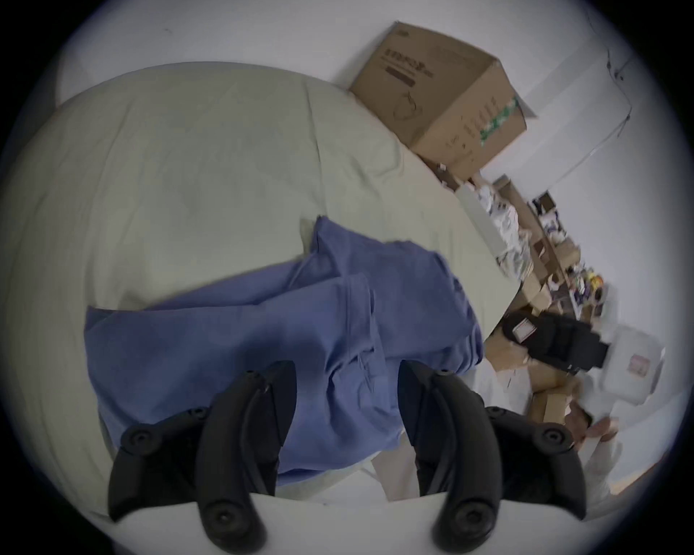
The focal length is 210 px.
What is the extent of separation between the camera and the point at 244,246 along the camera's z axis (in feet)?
0.59

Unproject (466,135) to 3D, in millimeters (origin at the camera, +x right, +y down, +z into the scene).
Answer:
(460, -553, 582)

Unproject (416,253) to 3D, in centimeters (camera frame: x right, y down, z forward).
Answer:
(8.9, -3.2, 25.4)

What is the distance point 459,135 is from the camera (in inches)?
22.79

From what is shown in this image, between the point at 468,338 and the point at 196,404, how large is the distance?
0.30 m

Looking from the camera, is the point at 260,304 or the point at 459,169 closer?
the point at 260,304

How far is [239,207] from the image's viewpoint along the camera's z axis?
0.19 meters

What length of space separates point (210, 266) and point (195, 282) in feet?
0.06

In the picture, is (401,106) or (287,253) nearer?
(287,253)

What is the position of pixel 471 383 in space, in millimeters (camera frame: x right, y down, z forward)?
(184, 156, 244)

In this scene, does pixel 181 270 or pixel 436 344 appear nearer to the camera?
pixel 181 270

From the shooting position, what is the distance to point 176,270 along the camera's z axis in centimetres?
13.5

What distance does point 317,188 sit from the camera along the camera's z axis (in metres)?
0.27

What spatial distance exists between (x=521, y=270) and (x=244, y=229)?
886 mm

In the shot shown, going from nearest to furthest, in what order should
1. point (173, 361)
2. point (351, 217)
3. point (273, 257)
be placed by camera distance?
point (173, 361)
point (273, 257)
point (351, 217)

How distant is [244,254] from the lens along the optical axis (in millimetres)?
175

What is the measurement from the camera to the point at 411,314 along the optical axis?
208mm

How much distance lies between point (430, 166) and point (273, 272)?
0.73 meters

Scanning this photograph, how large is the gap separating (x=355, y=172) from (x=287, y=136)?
137 millimetres

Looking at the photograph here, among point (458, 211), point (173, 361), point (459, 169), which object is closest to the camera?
point (173, 361)

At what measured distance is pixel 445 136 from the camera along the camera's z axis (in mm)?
579

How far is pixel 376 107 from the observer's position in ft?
2.22

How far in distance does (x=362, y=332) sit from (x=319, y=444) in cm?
10.4
